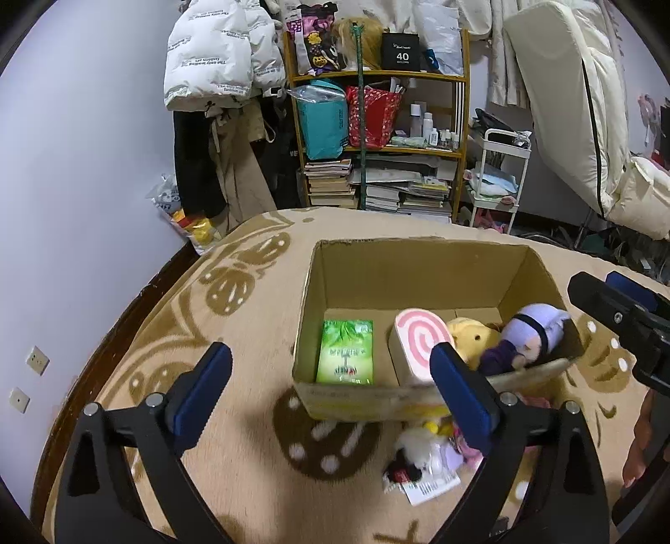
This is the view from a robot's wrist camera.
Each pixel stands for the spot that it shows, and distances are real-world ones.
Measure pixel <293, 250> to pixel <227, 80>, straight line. 58.8cm
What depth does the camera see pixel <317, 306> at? 25.1cm
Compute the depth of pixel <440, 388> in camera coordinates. 9.6cm
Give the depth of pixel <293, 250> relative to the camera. 44.2cm
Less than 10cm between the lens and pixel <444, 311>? no
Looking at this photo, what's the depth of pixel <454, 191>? 99.7cm
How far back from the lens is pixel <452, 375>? 8.6cm
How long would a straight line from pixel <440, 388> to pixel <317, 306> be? 16.7cm
